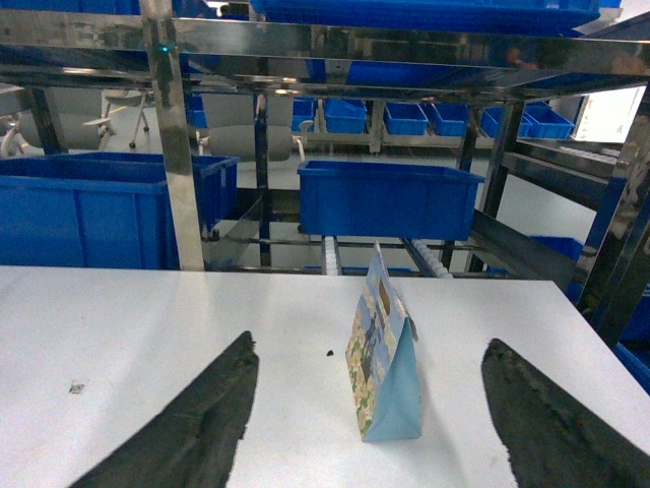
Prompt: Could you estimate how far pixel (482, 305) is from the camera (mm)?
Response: roughly 591 millimeters

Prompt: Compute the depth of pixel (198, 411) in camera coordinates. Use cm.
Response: roughly 7.1 centimeters

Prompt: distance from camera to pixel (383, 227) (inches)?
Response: roughly 41.5 inches

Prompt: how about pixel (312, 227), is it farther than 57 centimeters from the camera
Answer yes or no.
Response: yes

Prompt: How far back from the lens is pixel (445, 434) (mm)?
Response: roughly 393 millimeters

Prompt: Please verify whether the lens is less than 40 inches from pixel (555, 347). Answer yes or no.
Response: yes

